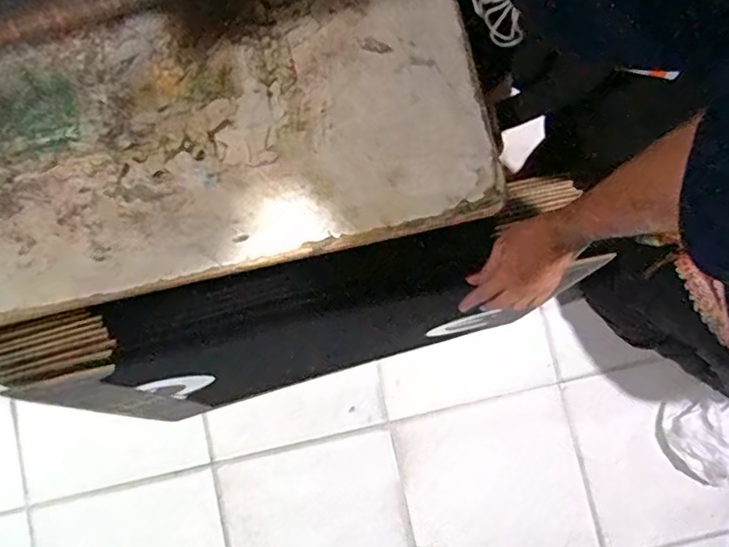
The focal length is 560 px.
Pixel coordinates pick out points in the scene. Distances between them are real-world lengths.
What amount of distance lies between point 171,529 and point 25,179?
96.7 cm

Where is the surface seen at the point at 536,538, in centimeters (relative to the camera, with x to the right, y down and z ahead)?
(38.5, 59.1, 125.1)

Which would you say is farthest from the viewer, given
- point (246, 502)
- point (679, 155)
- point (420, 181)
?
point (246, 502)

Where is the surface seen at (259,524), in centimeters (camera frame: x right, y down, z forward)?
(-22.7, 54.7, 123.8)

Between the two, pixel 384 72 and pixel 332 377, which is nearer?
pixel 384 72

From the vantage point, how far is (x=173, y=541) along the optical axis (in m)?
1.26

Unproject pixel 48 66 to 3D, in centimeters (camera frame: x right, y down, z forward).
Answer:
(-31.7, -20.9, 57.8)

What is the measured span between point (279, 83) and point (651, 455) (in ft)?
3.88

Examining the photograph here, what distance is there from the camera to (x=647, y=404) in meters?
1.28

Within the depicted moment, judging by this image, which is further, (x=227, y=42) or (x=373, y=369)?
(x=373, y=369)

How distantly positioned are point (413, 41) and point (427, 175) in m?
0.15

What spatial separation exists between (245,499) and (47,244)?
868mm

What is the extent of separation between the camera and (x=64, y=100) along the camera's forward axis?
0.57 metres

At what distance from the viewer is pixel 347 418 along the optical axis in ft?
4.17

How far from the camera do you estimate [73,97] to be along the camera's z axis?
1.890 feet

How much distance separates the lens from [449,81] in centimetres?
57.7

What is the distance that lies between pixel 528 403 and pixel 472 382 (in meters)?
0.14

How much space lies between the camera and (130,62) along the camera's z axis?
0.58 meters

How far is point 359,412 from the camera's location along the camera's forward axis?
127.5cm

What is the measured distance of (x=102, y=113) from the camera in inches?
22.56

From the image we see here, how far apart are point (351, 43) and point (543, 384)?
97.5cm

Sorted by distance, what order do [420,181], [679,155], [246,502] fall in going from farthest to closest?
[246,502], [420,181], [679,155]

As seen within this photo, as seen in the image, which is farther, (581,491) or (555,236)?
(581,491)
